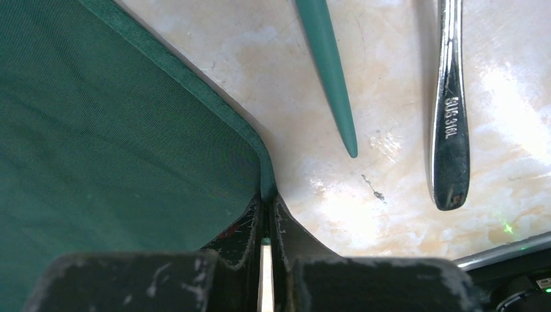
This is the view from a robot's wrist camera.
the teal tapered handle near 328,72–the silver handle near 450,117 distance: 5.0 cm
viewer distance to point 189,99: 11.7 cm
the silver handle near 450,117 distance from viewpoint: 10.5 cm
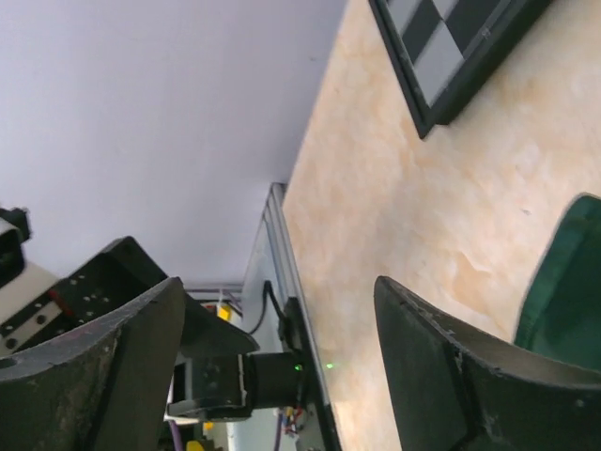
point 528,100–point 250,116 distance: 41.5 cm
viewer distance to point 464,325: 10.0 cm
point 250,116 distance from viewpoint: 57.0 cm
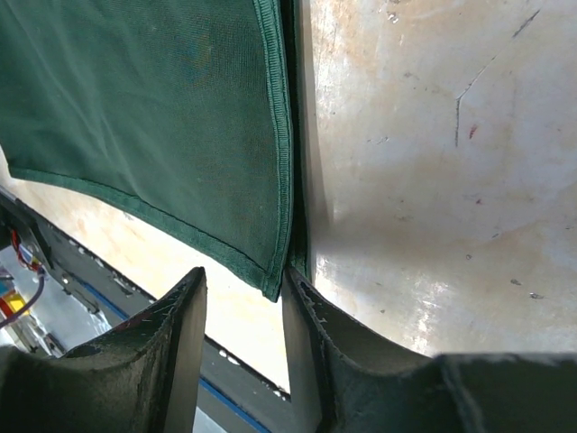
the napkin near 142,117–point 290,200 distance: 8.3 cm
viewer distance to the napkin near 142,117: 17.0 cm
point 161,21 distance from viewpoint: 13.4 cm
